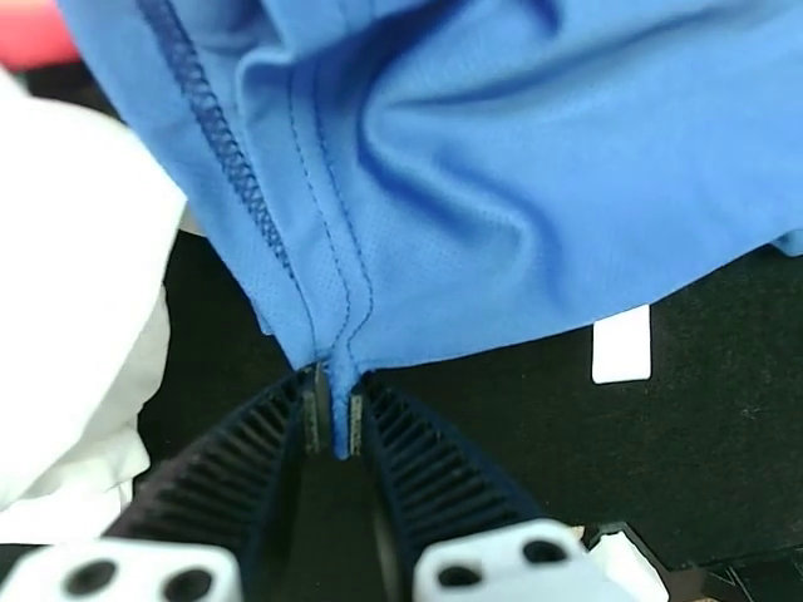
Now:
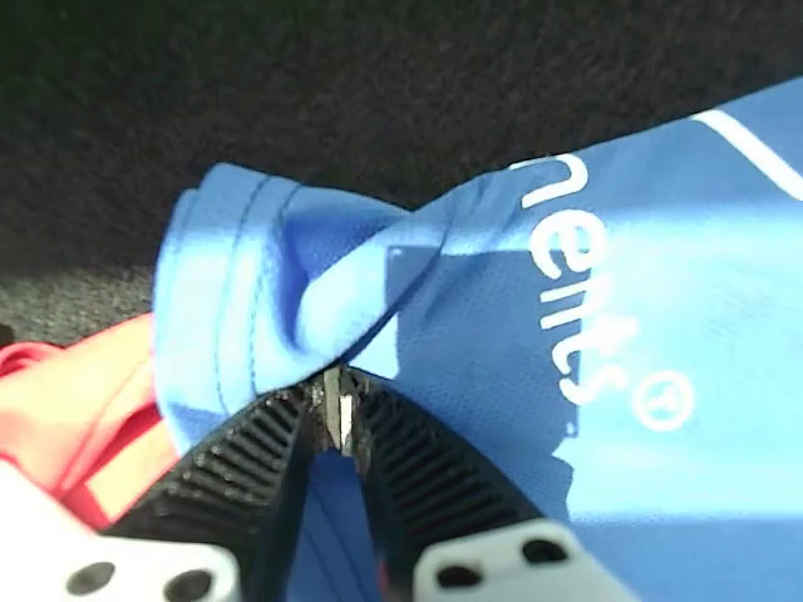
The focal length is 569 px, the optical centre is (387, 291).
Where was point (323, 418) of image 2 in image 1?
moved
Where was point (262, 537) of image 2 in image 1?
on the gripper
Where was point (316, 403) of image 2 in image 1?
moved
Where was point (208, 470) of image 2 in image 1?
on the gripper
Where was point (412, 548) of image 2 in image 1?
on the gripper
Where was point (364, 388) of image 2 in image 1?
moved
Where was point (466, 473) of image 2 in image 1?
on the gripper
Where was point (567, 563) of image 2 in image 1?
on the gripper
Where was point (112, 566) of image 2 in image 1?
on the gripper
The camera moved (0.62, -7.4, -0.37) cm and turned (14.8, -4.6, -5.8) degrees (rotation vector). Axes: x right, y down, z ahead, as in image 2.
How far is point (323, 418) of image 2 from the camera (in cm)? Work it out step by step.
In image 1: it moved, so can't triangulate
Depth by eye ≈ 12.4 cm
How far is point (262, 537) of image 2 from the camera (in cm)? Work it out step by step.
In image 1: it moves with the camera, so can't triangulate
Depth by eye ≈ 8.0 cm
